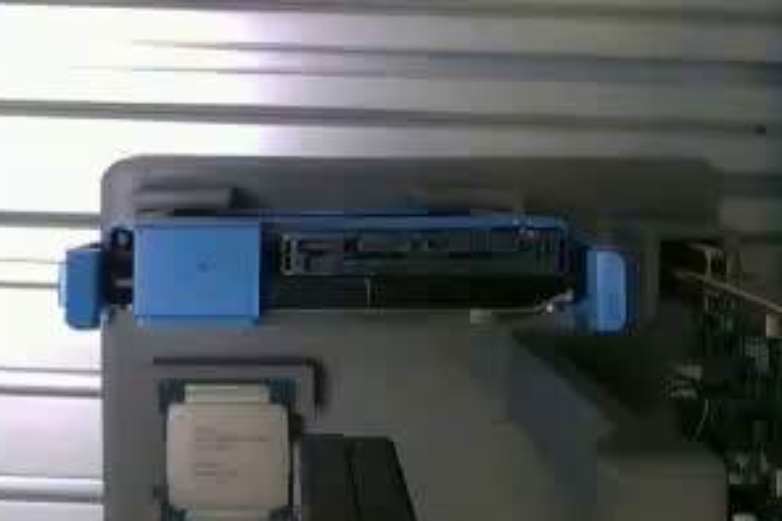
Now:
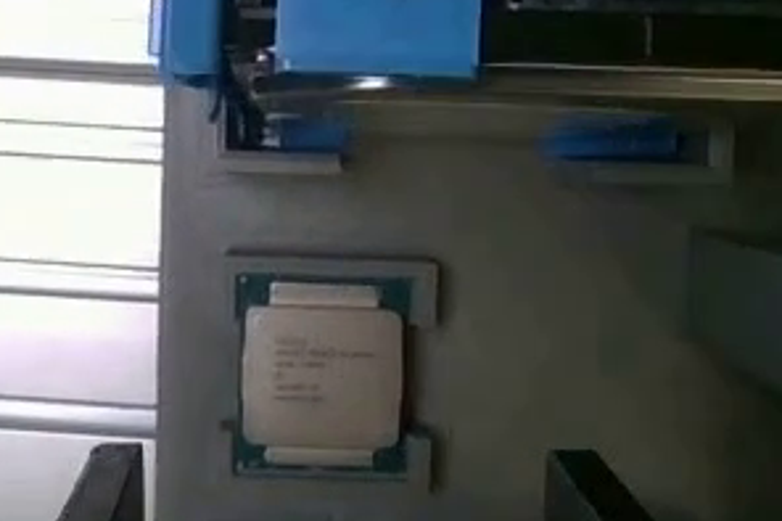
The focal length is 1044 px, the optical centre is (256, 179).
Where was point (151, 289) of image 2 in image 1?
[97, 386]
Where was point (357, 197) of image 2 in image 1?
hidden
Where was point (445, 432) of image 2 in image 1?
hidden
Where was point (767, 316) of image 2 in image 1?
[543, 412]
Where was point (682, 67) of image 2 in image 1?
[391, 308]
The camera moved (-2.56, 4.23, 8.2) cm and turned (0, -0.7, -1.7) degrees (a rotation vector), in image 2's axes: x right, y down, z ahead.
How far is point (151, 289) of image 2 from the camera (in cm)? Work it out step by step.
Match in image 1: (97, 386)
Lens distortion: small
With the camera's turn undone = (97, 386) rotated by (0, 0.7, 1.7) degrees = (104, 381)
Parallax in y = 381 - 289 = 92 px
Pixels from centre = 381 - 179 = 202 px
Depth = (focal length * move down - pixels from centre * move ahead) / parallax = (1044 * 4.23 - 202 * 8.2) / 92 = (4416.12 - 1656.4) / 92 = 2759.72 / 92 = 30.0 cm
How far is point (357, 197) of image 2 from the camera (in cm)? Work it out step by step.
Match in image 1: hidden, so can't triangulate
Depth by eye: about 28.5 cm
